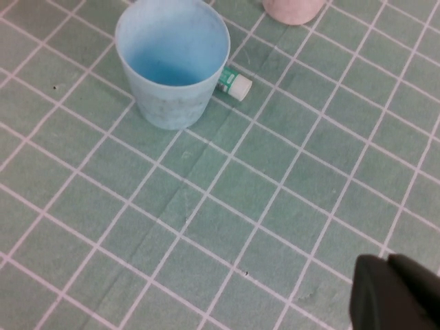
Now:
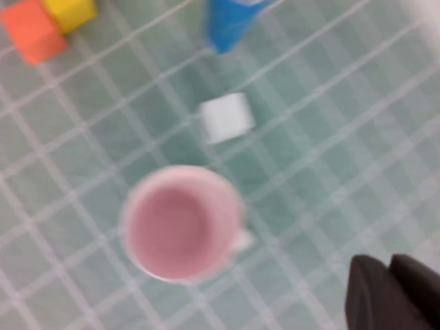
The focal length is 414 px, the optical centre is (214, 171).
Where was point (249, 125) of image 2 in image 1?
out of view
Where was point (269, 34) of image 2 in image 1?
out of view
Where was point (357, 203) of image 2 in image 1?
[336, 32]
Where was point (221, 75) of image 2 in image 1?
out of view
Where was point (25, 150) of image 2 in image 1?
[0, 79]
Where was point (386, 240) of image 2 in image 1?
[378, 56]
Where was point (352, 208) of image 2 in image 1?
[334, 38]
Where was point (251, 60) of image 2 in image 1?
out of view
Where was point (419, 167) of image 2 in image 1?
out of view
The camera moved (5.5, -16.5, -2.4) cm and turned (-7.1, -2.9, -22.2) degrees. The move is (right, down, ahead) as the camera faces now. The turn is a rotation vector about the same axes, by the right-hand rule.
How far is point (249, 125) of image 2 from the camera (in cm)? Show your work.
Match in image 1: out of view, so can't triangulate
Depth by eye ≈ 41.6 cm
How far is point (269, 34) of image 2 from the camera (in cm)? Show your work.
Match in image 1: out of view, so can't triangulate
Depth by eye ≈ 43.8 cm
